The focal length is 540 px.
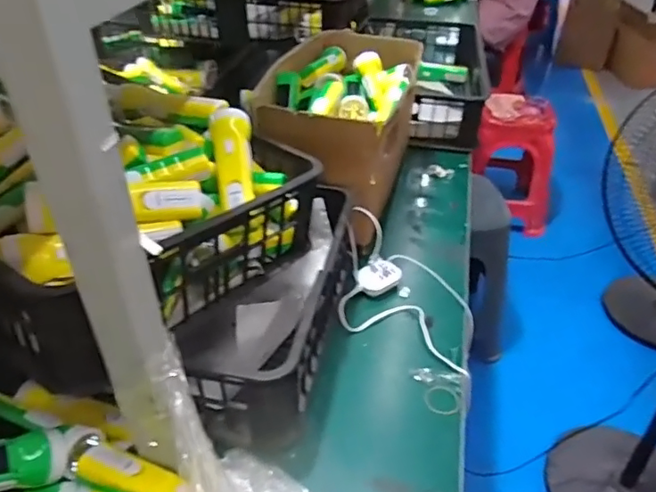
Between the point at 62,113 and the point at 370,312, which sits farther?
the point at 370,312

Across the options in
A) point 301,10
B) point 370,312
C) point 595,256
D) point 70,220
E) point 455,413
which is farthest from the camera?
point 595,256

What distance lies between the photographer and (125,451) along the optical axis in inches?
22.58

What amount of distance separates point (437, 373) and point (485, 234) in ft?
2.546

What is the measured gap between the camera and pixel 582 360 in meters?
1.797

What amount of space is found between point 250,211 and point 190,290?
4.47 inches

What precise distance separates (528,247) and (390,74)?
1.193 m

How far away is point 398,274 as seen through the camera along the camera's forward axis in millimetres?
878

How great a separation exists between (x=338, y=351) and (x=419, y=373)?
0.390 feet

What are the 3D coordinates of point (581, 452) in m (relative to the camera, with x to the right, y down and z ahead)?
(0.645, 0.524, 1.383)

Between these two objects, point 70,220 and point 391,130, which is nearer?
point 70,220

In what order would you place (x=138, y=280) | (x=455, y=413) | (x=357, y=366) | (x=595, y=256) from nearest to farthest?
1. (x=138, y=280)
2. (x=455, y=413)
3. (x=357, y=366)
4. (x=595, y=256)

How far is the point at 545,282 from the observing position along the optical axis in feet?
6.134

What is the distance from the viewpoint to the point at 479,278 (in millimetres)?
1486

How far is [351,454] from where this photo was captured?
693mm

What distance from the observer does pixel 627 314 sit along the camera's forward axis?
1713 mm

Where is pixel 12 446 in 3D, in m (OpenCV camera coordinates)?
(-0.299, 0.190, 0.516)

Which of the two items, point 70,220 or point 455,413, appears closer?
point 70,220

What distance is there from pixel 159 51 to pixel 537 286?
1438 millimetres

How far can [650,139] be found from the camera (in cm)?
211.9

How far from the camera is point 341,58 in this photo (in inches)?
44.00

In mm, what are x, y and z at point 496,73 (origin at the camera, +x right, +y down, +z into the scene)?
(840, -863, 2721)
